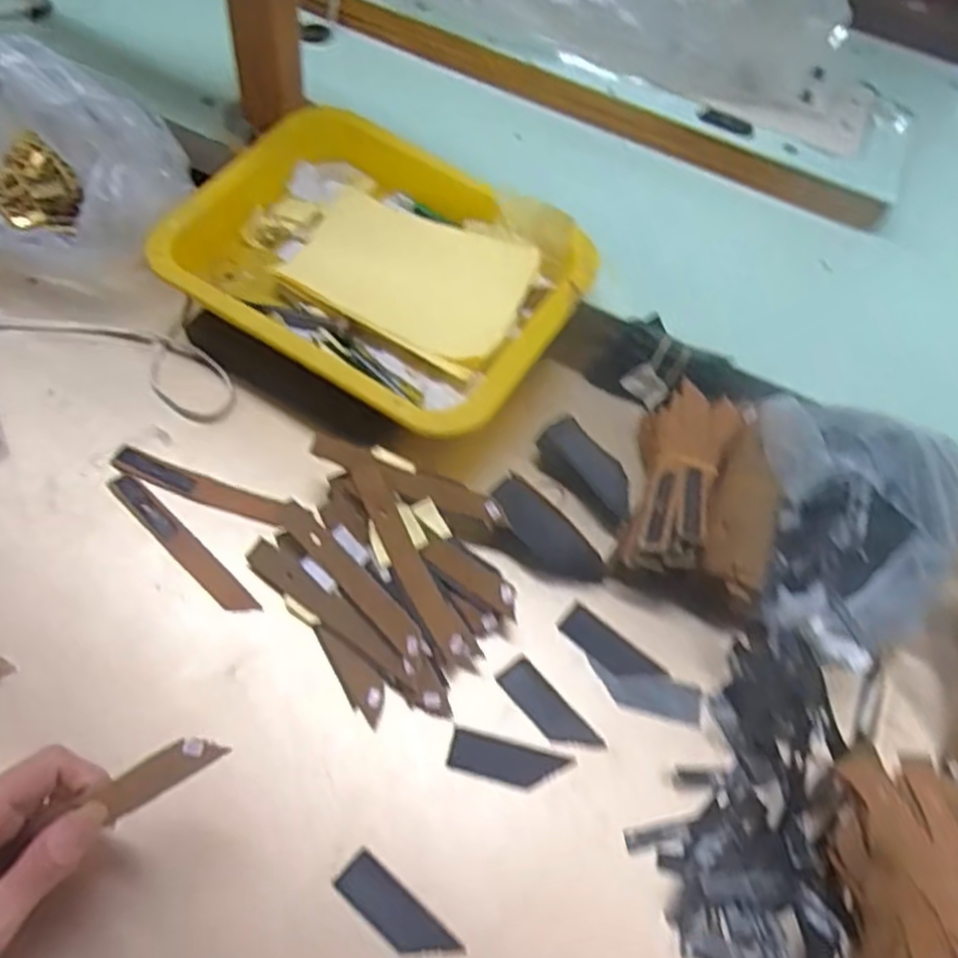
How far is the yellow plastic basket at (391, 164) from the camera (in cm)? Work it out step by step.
Edges: (224, 167), (542, 354)
Actual size ≈ 25.2 cm
Size in the image = √((542 - 224)² + (354 - 167)²) = 369 px
Focal length ≈ 800 px
Depth = focal length · actual size / size in the image = 800 · 25.2 / 369 = 54.6 cm
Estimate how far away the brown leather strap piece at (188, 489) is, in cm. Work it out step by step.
Edges: (113, 456), (283, 518)
Actual size ≈ 11.1 cm
Size in the image = √((283 - 113)² + (518 - 456)²) = 181 px
Depth = focal length · actual size / size in the image = 800 · 11.1 / 181 = 49.1 cm
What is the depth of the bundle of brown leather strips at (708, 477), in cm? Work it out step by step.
Edges: (691, 382), (658, 572)
Actual size ≈ 12.1 cm
Size in the image = √((691 - 658)² + (572 - 382)²) = 193 px
Depth = focal length · actual size / size in the image = 800 · 12.1 / 193 = 50.2 cm
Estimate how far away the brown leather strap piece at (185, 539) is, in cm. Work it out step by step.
Edges: (116, 477), (249, 611)
Actual size ≈ 11.0 cm
Size in the image = √((249 - 116)² + (611 - 477)²) = 189 px
Depth = focal length · actual size / size in the image = 800 · 11.0 / 189 = 46.6 cm
